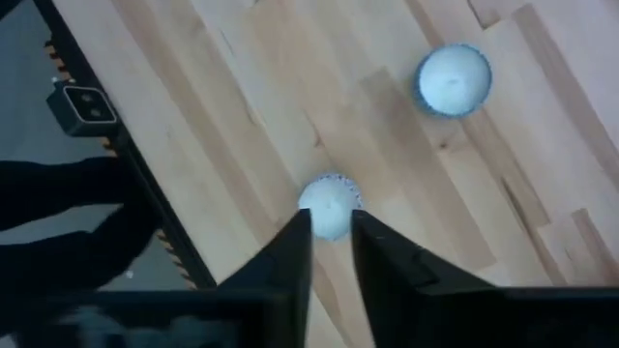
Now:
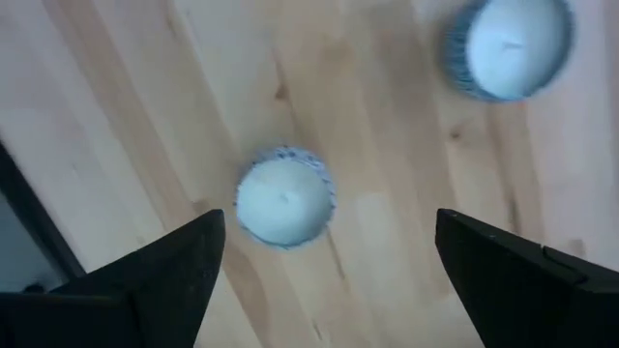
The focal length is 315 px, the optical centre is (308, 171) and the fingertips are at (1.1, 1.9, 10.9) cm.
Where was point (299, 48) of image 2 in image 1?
[324, 114]
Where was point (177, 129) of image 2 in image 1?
[258, 174]
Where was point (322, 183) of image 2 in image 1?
[351, 192]
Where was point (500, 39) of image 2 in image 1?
[443, 79]
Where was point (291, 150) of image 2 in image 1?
[328, 174]
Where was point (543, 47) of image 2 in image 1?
[474, 78]
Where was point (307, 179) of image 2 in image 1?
[341, 191]
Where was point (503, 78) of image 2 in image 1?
[455, 102]
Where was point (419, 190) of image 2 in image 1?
[426, 188]
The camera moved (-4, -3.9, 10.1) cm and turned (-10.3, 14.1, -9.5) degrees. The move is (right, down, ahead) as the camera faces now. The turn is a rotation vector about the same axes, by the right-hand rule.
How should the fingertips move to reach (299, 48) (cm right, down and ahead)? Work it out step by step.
Match in image 1: (324, 114)
Lens distortion: small
Corrected for the turn = (324, 114) rotated by (10.3, -14.1, 9.5) degrees = (260, 49)
Parallax in x = 260 - 299 = -39 px
Pixels from centre = 260 - 308 = -48 px
Depth = (focal length * move right - pixels from centre * move ahead) / parallax = (315 * (-4) - (-48) * 10.1) / (-39) = (-1260 - (-484.8)) / (-39) = -775.2 / (-39) = 19.9 cm
Right of the camera = (x - centre x) * depth / focal length = (299 - 308) * 19.9 / 315 = -0.6 cm
Down from the camera = (y - centre y) * depth / focal length = (48 - 171) * 19.9 / 315 = -7.8 cm
Offset = (right, down, depth) - fingertips = (-0.6, -7.8, 19.9) - (1.1, 1.9, 10.9) = (-1.7, -9.7, 9.0) cm
Between the fingers? no
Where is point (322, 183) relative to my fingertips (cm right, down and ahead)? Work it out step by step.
Match in image 1: (351, 192)
Lens distortion: small
Corrected for the turn = (351, 192) rotated by (10.3, -14.1, 9.5) degrees = (274, 136)
Parallax in x = 274 - 322 = -48 px
Pixels from centre = 274 - 308 = -34 px
Depth = (focal length * move right - pixels from centre * move ahead) / parallax = (315 * (-4) - (-34) * 10.1) / (-48) = (-1260 - (-343.4)) / (-48) = -916.6 / (-48) = 19.1 cm
Right of the camera = (x - centre x) * depth / focal length = (322 - 308) * 19.1 / 315 = 0.8 cm
Down from the camera = (y - centre y) * depth / focal length = (183 - 171) * 19.1 / 315 = 0.7 cm
Offset = (right, down, depth) - fingertips = (0.8, 0.7, 19.1) - (1.1, 1.9, 10.9) = (-0.3, -1.2, 8.2) cm
Between the fingers? no
